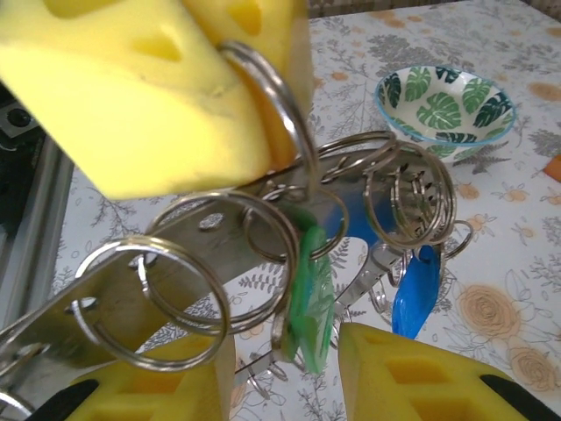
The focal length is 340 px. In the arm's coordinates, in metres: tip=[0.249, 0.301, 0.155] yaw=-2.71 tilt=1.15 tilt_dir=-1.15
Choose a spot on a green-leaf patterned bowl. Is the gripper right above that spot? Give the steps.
Green-leaf patterned bowl: at (449, 110)
Going straight down, the gripper lands at: (287, 340)
Gap right in the picture ~ 0.178 m
Gap up in the picture ~ 0.274 m
Picture right, in the arm's axes = (cos(yaw), sin(yaw)) = (cos(-2.71), sin(-2.71)) = (-0.908, -0.418)
Picture up, in the arm's axes = (-sin(yaw), cos(yaw)) = (0.418, -0.908)
Move = gap right * picture right + gap up * picture up = 0.178 * (-0.908, -0.418) + 0.274 * (0.418, -0.908) = (-0.047, -0.323) m
Target = tip + move = (0.249, 0.301) + (-0.047, -0.323) = (0.202, -0.022) m
Length of the move = sqrt((-0.047)**2 + (-0.323)**2) = 0.326 m
Lined up (within 0.02 m)? 0.326 >= 0.02, so no
